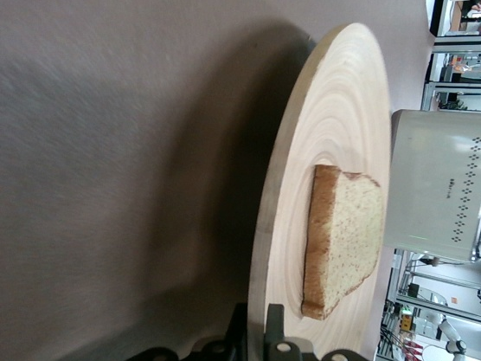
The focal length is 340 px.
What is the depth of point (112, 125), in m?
0.106
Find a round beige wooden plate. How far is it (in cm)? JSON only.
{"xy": [335, 123], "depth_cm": 24.8}
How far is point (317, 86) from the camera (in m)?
0.192
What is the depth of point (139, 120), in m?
0.115
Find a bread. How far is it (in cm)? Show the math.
Position in the image: (344, 221)
Opposite edges: (339, 300), (349, 173)
Size in the image = sqrt((349 - 339)^2 + (300 - 173)^2) = 127 px
Real size: about 10.0 cm
Distance = focal length * real size / size in the image = 340 * 10.0 / 127 = 26.8 cm
